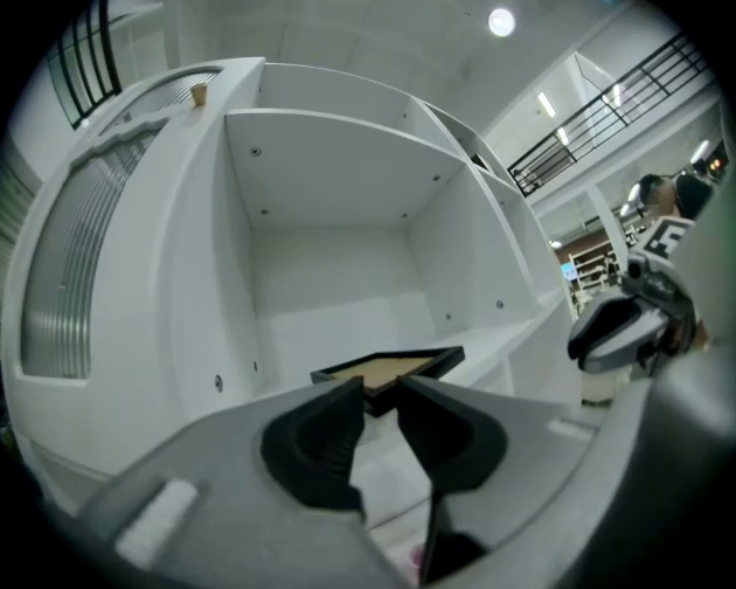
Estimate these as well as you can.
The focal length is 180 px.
Q: I'd like to know the distance between the point at (222, 292) and the point at (526, 324). (in centimeters)
A: The point at (222, 292) and the point at (526, 324) sit about 40.1 cm from each other.
Q: For this image, is the point at (526, 324) less than 10 cm away from the camera? Answer yes or no.
A: no
Q: How much extra depth does the point at (233, 214) have over the point at (222, 292) (centimeters)?
A: Compared with the point at (222, 292), the point at (233, 214) is farther from the lens by 4.3 cm.
Q: From the camera, how far is the point at (252, 261) (centimeters)?
A: In this image, the depth of the point at (252, 261) is roughly 31.2 cm.
Q: What's the distance to the point at (379, 145) from the camera position (centimeters)?
A: From where the picture was taken, the point at (379, 145) is about 22.5 cm away.
Q: Say the depth of the point at (326, 272). (in centimeters)
A: Measured from the camera, the point at (326, 272) is 36.6 cm away.
Q: What's the depth to the point at (375, 182) (centimeters)?
A: From where the picture was taken, the point at (375, 182) is about 30.3 cm away.
